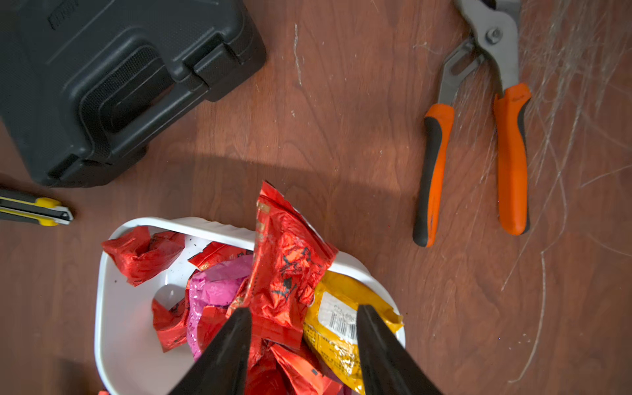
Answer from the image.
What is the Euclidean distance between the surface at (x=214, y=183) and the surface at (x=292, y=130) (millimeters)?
96 millimeters
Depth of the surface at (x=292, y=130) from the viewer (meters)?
0.215 meters
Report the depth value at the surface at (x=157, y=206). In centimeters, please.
24.2 centimeters
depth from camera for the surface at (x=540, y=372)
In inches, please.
7.9 inches
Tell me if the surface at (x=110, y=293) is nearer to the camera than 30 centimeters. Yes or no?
yes
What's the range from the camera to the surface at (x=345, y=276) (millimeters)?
150 millimeters
